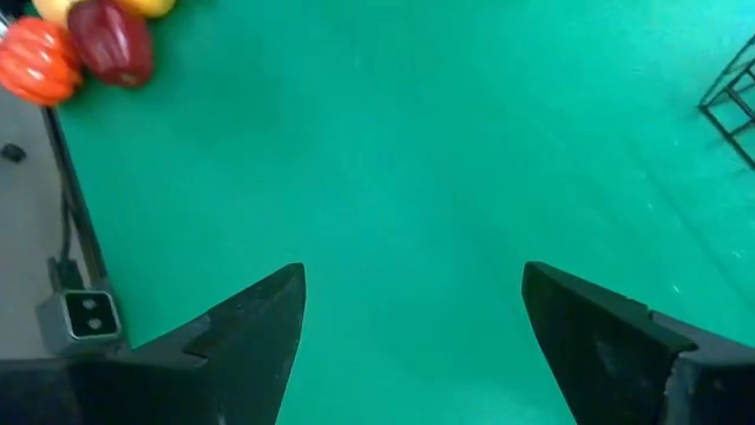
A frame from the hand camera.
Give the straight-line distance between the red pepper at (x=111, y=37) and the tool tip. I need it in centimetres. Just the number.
43.9
